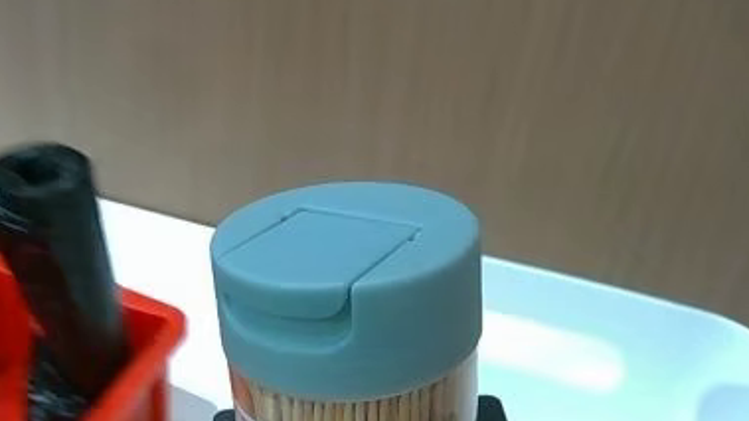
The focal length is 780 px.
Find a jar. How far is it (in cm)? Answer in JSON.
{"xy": [346, 281], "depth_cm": 11.4}
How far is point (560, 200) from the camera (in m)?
0.506
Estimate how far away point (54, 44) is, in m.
0.564
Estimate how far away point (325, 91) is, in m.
0.520
